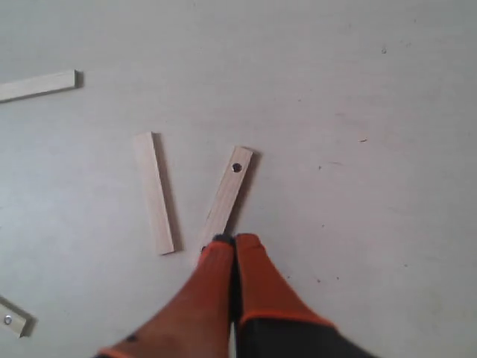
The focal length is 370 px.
If the camera were centred on the holed stick at (227, 195) and should pan to centre the plain stick at (154, 191), which pan direction would be an error, right or left?
Options: right | left
right
If a robot told to pick up whichever of the holed stick at (227, 195) or the plain stick at (154, 191) is on the left grabbed the wrong one, which did it grab?
Options: the plain stick | the holed stick
the holed stick
